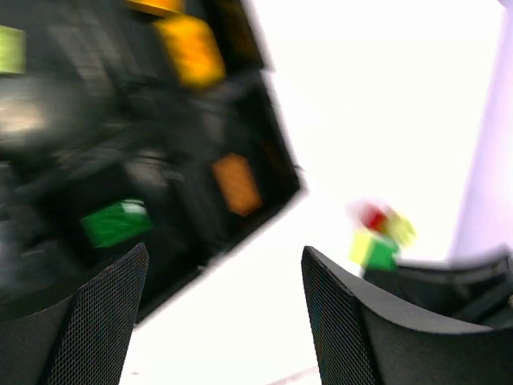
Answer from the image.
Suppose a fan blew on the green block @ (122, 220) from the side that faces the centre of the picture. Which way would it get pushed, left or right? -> left
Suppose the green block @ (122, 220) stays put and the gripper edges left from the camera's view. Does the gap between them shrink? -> yes
